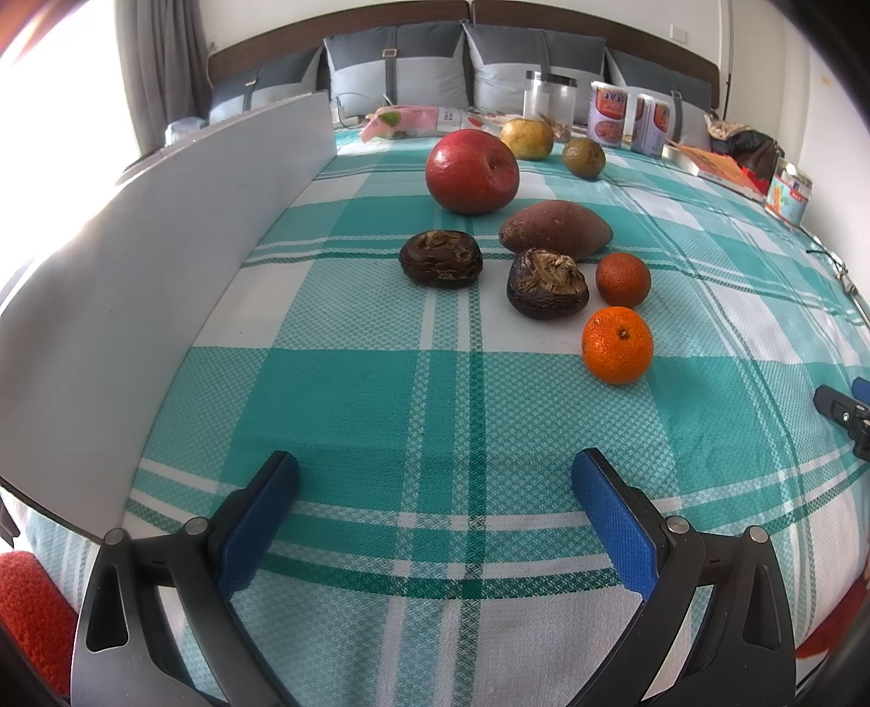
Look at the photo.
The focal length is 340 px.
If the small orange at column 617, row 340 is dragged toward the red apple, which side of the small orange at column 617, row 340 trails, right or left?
right
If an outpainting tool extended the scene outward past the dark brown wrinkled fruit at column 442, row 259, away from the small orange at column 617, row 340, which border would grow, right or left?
left
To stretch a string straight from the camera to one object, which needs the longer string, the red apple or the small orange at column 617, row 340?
the red apple
